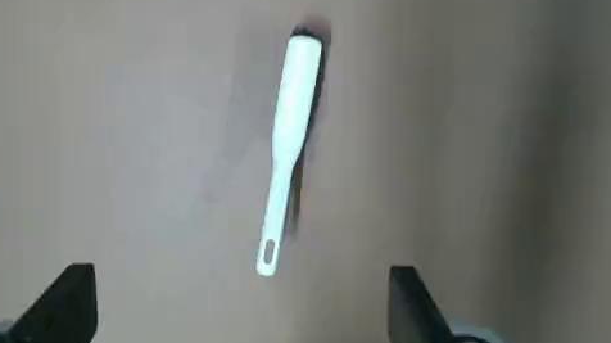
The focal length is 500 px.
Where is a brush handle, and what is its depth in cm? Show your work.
Position in the image: (283, 175)
Edges: (265, 276), (283, 167)
Size in pixels = √((283 - 265)² + (276 - 167)²) = 110 px
Actual size ≈ 12.7 cm
Distance = focal length · actual size / size in pixels = 500 · 12.7 / 110 = 57.7 cm
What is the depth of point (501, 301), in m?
0.651
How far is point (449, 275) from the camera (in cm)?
64.9
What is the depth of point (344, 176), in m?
0.633
